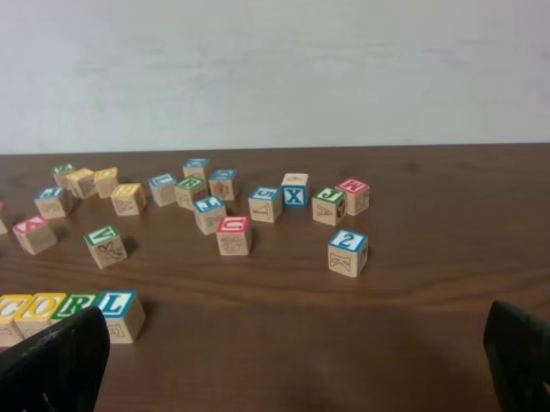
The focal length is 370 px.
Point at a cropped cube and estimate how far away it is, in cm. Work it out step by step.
Location: (266, 205)
Edge pixels: (265, 187), (265, 221)
Span in the image = 221 - 187 = 34 px
Actual span ≈ 4.0 cm
Distance = focal length · actual span / span in the image = 370 · 4.0 / 34 = 43.5 cm
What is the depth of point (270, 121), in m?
0.612
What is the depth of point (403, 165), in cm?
53.9
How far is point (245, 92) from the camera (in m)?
0.590
